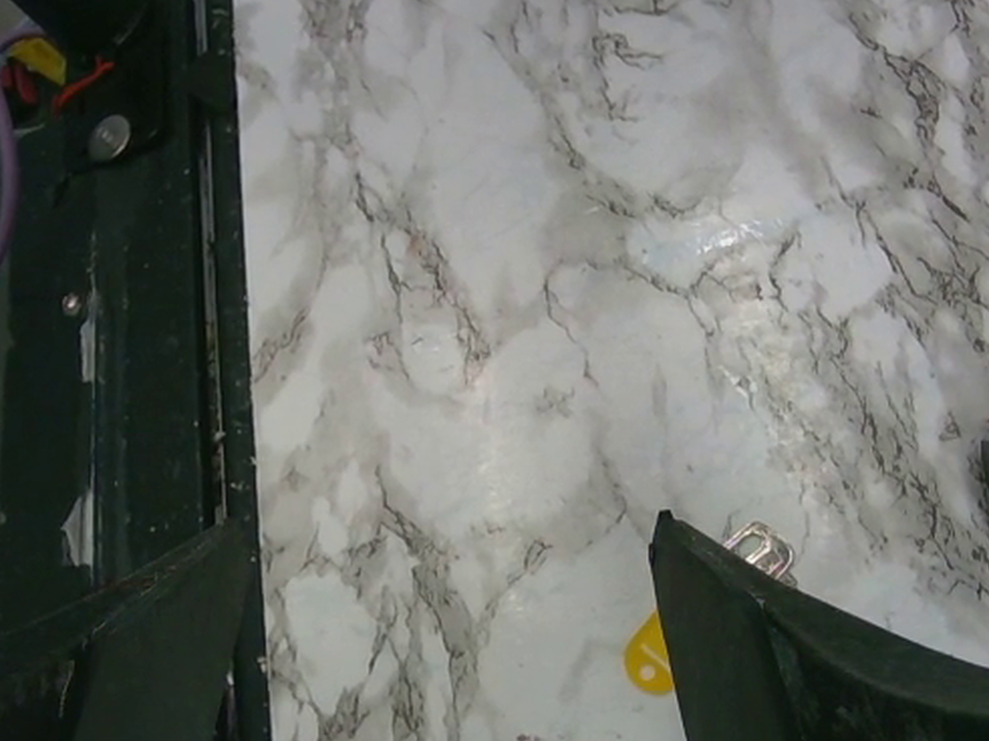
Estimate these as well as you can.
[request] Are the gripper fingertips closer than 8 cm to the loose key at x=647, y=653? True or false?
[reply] false
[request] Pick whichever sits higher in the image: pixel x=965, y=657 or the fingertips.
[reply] the fingertips
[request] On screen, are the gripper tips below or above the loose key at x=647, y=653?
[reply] above
